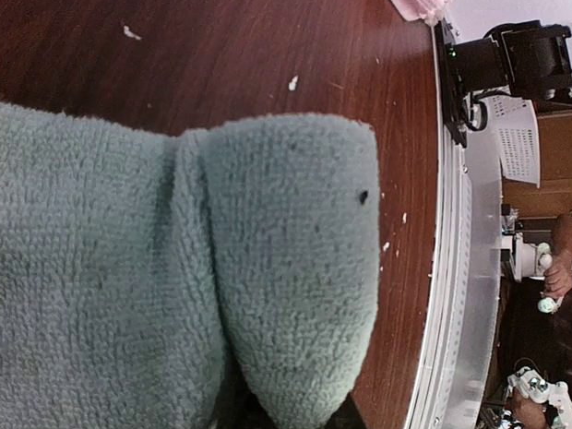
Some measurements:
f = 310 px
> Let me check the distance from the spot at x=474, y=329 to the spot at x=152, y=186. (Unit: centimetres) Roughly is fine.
48 cm
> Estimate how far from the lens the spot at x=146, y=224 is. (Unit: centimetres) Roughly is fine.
6 cm
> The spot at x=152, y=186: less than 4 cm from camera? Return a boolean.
false
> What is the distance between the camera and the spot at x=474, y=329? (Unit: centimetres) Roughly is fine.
38 cm
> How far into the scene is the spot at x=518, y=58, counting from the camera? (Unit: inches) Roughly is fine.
9 in
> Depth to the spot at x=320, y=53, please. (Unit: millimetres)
137 mm
